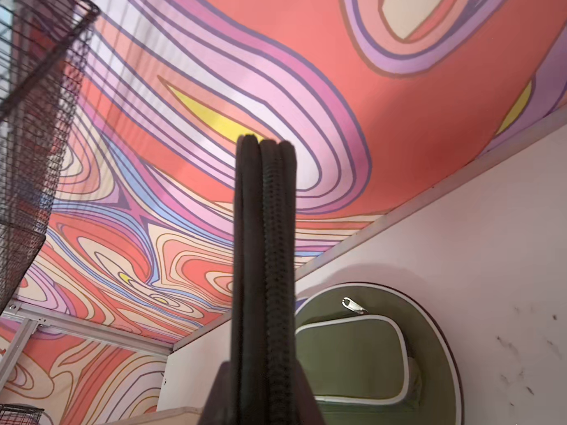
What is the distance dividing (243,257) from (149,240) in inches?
18.60

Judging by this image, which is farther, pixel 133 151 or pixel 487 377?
pixel 133 151

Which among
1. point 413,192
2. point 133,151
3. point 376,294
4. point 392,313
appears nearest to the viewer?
point 392,313

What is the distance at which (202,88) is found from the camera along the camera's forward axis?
0.297 metres

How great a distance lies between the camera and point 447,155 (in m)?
0.353

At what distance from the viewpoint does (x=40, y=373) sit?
0.623 meters

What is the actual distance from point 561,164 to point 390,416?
26.0 centimetres

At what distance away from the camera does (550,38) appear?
27.0 centimetres

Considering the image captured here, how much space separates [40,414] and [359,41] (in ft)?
2.936

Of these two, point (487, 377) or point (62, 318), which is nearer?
point (487, 377)

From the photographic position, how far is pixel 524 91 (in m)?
0.302

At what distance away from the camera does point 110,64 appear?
0.278 m

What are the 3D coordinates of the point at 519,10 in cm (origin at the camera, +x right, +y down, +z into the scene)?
(19.5, -15.7, 25.5)

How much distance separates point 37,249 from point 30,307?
428 millimetres

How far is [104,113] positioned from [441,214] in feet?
1.351

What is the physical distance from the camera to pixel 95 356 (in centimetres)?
71.6

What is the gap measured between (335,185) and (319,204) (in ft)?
0.123

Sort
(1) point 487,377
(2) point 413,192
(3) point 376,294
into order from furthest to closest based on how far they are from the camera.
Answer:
(2) point 413,192 → (3) point 376,294 → (1) point 487,377

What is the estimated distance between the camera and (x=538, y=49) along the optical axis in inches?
10.84

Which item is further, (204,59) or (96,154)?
(96,154)

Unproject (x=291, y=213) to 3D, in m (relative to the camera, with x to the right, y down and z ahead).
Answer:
(0.002, 0.000, 0.077)

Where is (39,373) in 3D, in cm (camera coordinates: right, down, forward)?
(-60.8, 37.4, 62.3)

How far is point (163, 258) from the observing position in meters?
0.518
